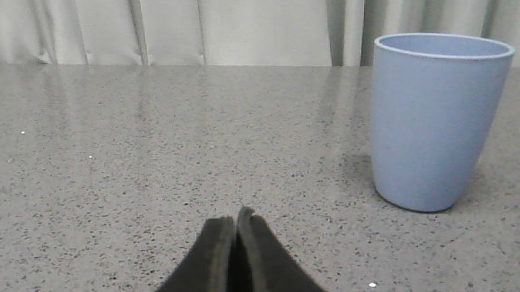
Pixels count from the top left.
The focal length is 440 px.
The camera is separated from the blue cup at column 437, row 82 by 24 cm.
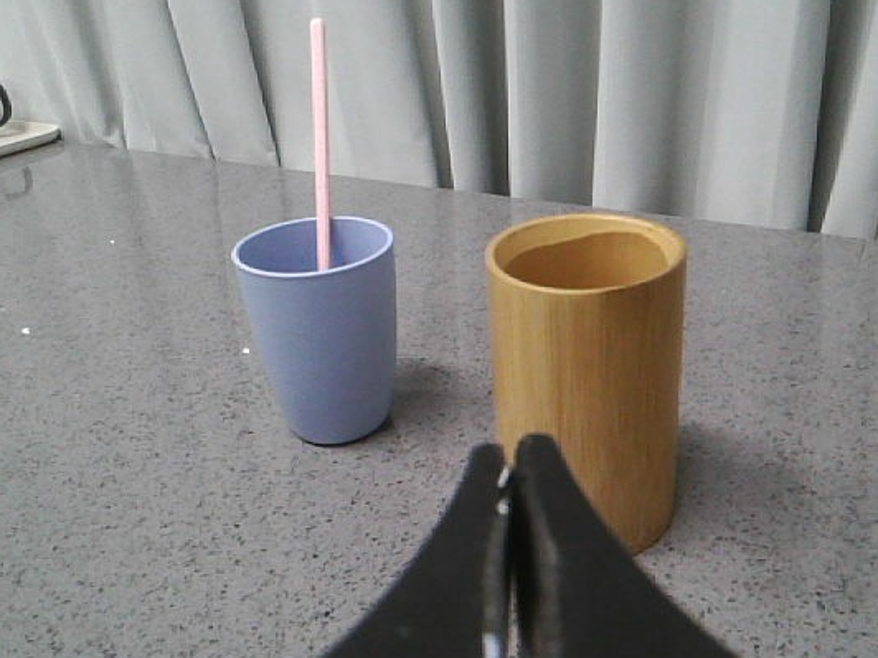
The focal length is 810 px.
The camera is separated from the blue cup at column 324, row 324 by 38 cm.
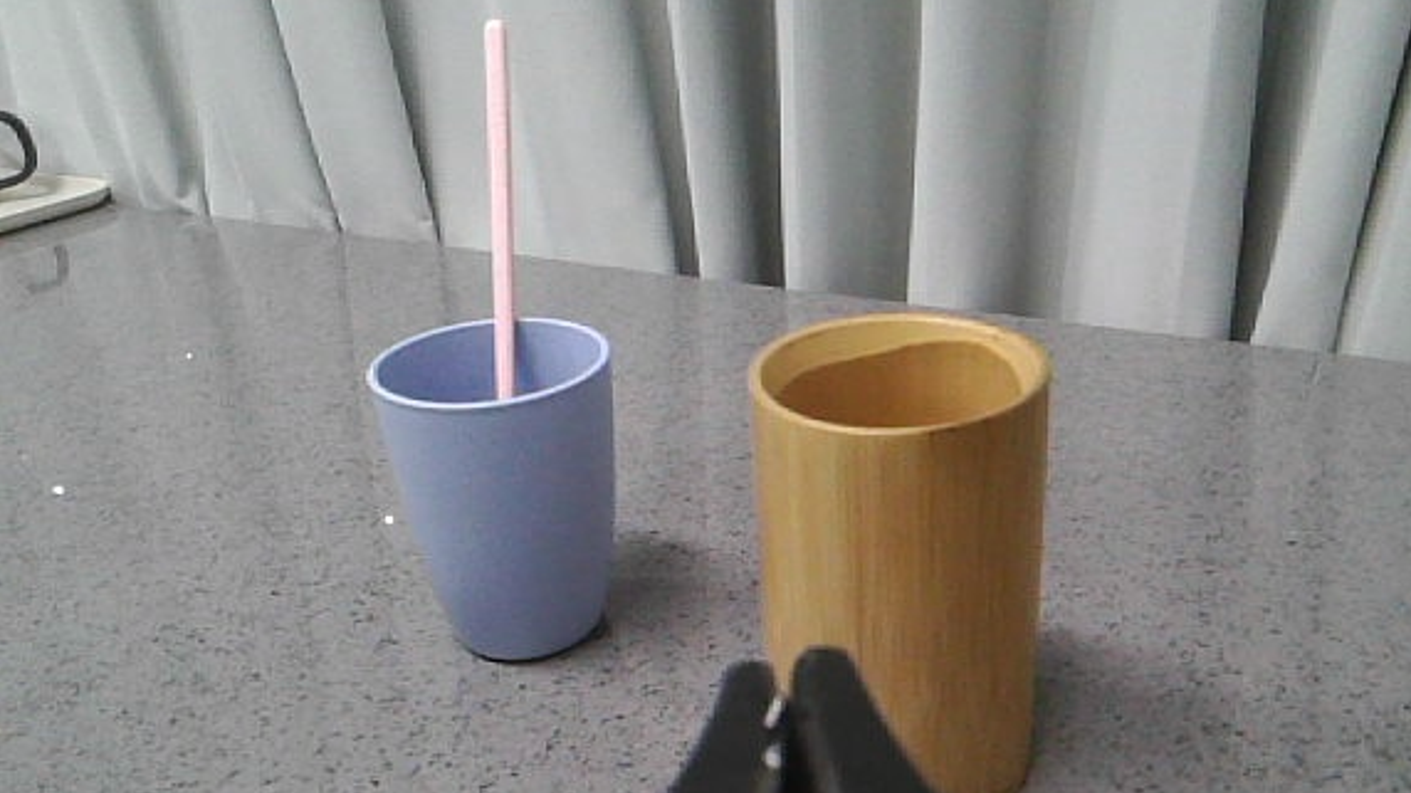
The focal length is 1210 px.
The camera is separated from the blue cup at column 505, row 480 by 38 cm.
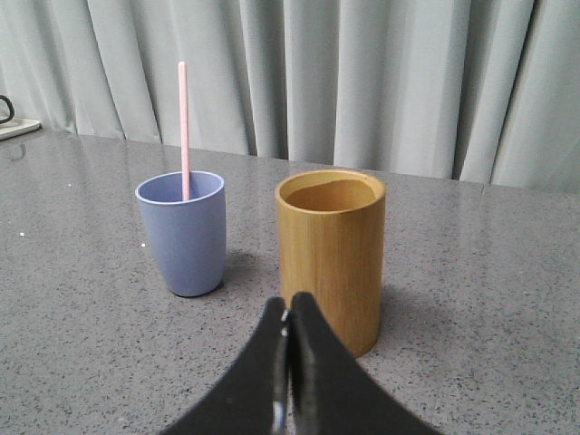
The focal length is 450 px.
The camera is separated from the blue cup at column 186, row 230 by 38 cm.
